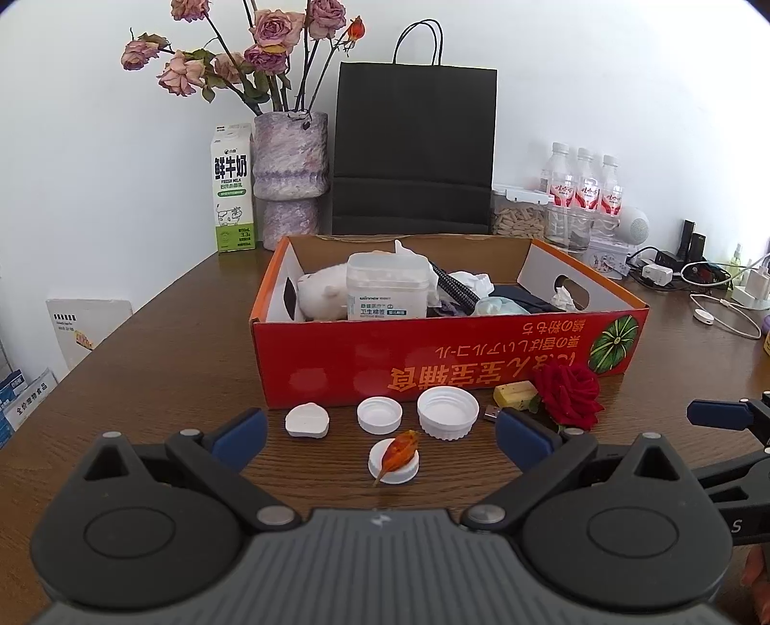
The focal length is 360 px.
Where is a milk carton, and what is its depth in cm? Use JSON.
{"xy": [232, 193], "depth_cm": 56.5}
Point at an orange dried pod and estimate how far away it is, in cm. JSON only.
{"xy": [400, 451], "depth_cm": 18.6}
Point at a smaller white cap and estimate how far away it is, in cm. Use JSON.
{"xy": [379, 415], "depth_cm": 23.3}
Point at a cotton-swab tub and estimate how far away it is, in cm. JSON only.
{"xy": [388, 289], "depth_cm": 27.7}
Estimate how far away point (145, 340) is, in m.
0.33
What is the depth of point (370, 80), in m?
0.48
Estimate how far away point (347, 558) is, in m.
0.05
